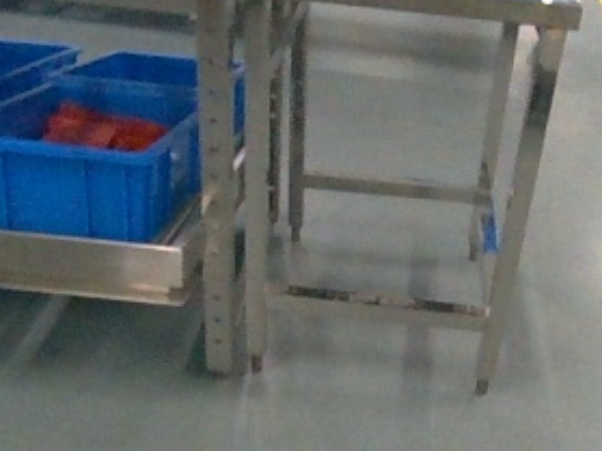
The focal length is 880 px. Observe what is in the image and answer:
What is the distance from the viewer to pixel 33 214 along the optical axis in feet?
4.905

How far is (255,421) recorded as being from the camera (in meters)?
1.636

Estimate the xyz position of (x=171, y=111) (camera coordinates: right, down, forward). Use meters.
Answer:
(-0.257, -0.225, 1.859)

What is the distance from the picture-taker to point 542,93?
142.5 centimetres

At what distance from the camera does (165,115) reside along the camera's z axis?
1.866 m

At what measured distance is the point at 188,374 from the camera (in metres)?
1.768

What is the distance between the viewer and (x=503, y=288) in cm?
160.6

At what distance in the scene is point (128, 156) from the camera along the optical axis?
142.9 cm

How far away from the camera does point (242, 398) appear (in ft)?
5.573

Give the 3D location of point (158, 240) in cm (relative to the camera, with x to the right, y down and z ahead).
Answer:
(-24.0, 3.0, 154.3)

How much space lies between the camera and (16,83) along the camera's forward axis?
1960 millimetres

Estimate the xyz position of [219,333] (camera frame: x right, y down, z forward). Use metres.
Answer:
(-0.155, 0.209, 1.687)
